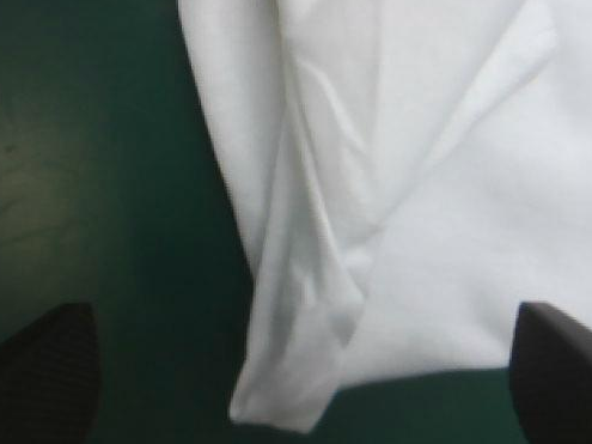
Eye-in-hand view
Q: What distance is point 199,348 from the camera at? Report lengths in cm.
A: 16.0
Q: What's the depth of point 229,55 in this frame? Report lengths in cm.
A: 13.8
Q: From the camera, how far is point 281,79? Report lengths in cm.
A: 14.0
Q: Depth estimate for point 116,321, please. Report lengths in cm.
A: 15.7
